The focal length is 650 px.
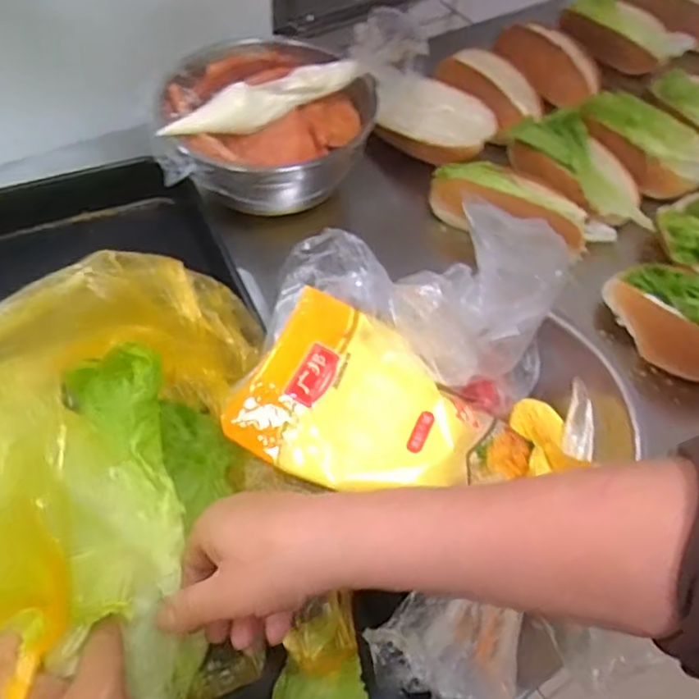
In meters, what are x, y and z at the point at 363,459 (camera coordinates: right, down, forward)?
(0.009, 0.071, 0.420)

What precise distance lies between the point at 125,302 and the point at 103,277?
2.0 centimetres

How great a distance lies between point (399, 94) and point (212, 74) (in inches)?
8.10

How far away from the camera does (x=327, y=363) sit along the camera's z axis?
43.9 centimetres

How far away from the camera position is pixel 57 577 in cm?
27.3

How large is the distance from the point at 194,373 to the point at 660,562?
308mm

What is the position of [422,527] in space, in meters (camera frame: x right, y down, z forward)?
(0.032, 0.078, 0.284)

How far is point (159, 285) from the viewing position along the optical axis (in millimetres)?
425

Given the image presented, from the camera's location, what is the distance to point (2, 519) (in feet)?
0.738

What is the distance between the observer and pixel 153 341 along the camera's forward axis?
40.9cm

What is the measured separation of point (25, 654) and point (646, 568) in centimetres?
27.3

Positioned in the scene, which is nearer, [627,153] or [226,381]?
[226,381]

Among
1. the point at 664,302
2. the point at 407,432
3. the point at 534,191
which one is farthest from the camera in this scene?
the point at 534,191

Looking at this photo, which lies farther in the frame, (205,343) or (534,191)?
(534,191)

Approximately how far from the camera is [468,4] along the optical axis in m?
1.204

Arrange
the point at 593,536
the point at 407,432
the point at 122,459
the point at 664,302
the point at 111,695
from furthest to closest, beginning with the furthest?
the point at 664,302
the point at 407,432
the point at 122,459
the point at 111,695
the point at 593,536

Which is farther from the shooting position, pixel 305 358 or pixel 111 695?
pixel 305 358

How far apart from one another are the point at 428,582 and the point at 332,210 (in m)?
0.500

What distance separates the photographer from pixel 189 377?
0.446 metres

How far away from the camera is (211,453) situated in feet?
1.443

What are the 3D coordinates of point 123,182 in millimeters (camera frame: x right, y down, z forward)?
(-225, -166, 647)

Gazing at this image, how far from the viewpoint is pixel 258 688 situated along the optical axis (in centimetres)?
41.4

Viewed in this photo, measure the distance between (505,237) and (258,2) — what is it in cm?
48.4
